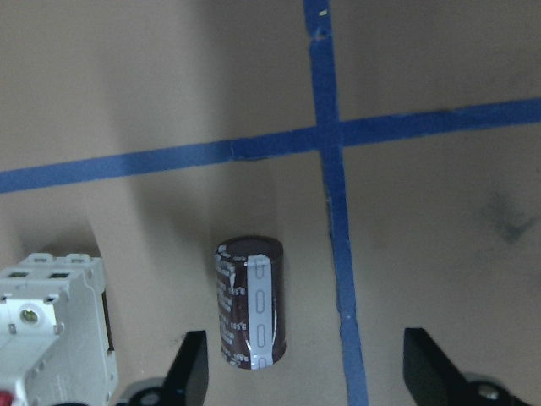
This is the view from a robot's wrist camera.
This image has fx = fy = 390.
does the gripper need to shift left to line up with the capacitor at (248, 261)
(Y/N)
Y
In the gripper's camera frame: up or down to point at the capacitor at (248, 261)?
Up
